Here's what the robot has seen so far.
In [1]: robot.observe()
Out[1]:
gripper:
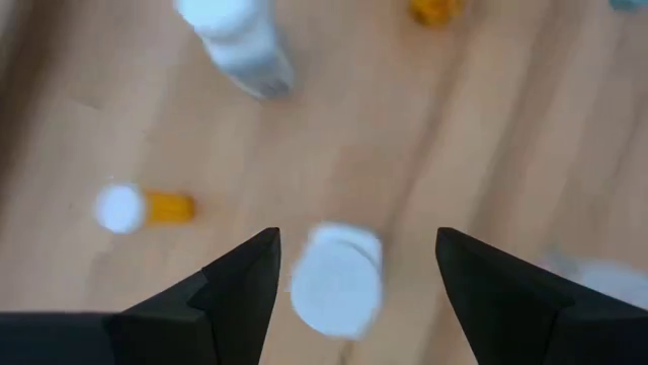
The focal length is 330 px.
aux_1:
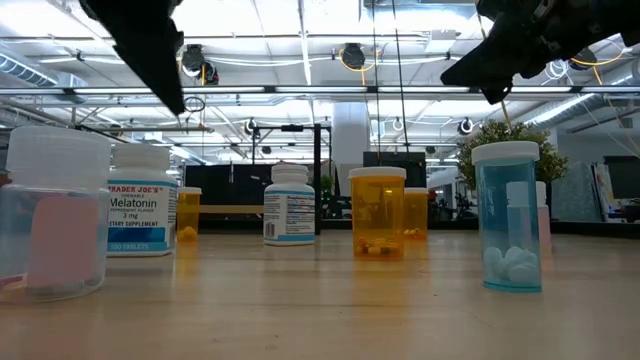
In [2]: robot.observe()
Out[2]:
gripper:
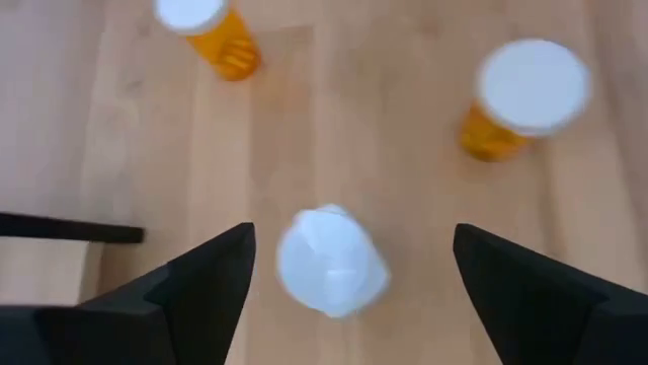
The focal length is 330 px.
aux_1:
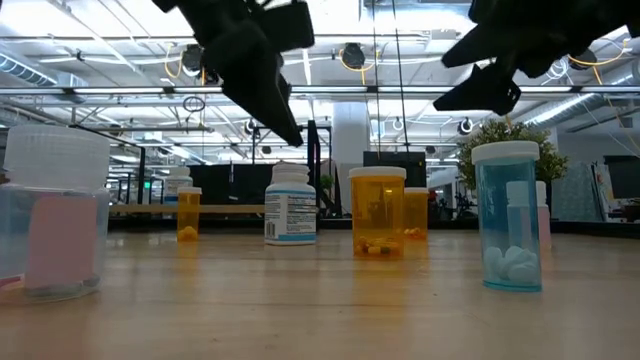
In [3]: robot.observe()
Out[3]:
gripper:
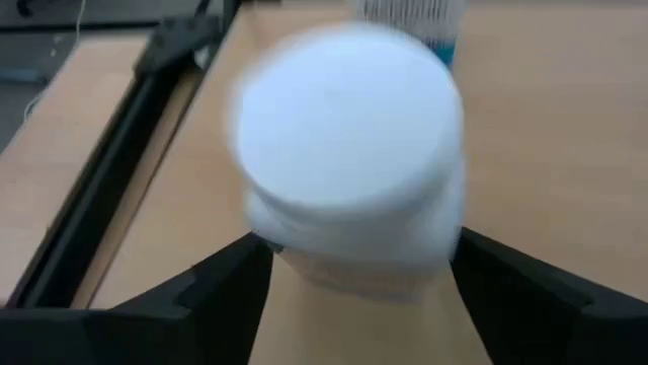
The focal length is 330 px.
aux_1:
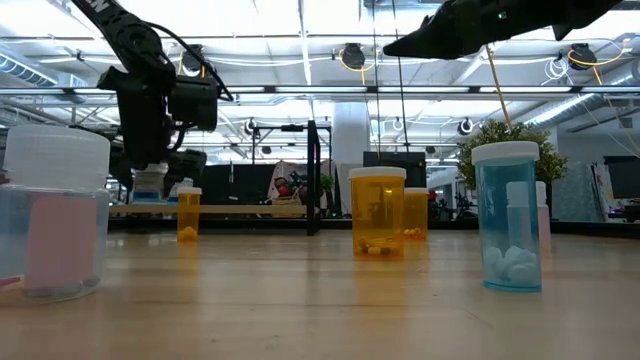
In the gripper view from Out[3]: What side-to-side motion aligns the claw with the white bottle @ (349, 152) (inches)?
0.2 inches left
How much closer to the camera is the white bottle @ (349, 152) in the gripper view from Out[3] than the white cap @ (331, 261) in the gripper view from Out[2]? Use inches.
2.7 inches
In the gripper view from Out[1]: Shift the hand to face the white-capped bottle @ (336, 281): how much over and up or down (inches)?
0.2 inches left, 1.2 inches down
